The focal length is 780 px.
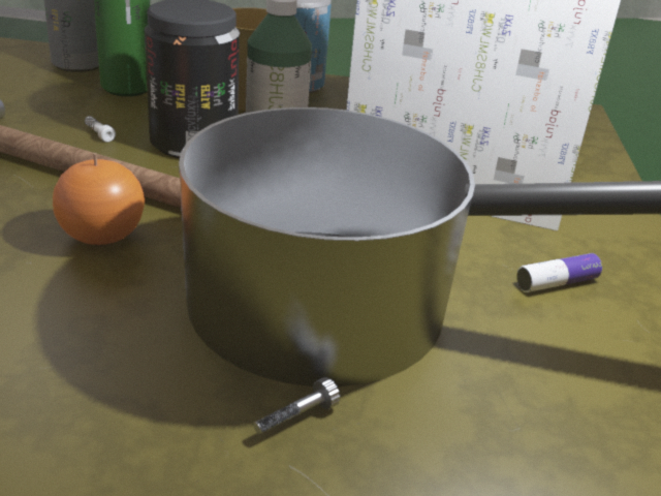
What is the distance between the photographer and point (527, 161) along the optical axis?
2.267ft

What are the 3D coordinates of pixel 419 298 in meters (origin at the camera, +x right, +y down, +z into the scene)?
(0.057, 0.032, 0.499)

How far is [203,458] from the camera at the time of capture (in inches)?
17.77

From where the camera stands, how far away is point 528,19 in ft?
2.074

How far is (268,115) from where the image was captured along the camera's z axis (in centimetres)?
60.4

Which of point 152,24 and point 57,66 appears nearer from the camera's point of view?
point 152,24

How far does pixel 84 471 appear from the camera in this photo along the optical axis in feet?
1.431

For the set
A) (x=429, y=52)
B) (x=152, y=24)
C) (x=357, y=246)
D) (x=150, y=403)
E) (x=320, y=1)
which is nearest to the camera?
(x=357, y=246)

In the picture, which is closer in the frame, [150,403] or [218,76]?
[150,403]

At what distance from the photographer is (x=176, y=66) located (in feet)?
2.372

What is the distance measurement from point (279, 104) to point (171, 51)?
126mm

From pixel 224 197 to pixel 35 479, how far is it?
25.9 centimetres

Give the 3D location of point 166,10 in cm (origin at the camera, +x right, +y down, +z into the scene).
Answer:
(-15.3, -22.1, 72.9)

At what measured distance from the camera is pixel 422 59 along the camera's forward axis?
675 millimetres

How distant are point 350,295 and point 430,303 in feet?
0.224

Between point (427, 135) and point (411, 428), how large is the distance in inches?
8.78

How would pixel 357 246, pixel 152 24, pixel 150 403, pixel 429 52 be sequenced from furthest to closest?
1. pixel 152 24
2. pixel 429 52
3. pixel 150 403
4. pixel 357 246

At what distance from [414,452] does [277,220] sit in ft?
0.840

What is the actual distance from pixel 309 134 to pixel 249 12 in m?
0.345

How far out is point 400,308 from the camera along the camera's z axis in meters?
0.492

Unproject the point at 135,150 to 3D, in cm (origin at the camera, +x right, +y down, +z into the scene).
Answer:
(-19.6, -9.8, 78.7)

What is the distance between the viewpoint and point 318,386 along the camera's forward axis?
1.609 feet

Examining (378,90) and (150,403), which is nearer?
(150,403)
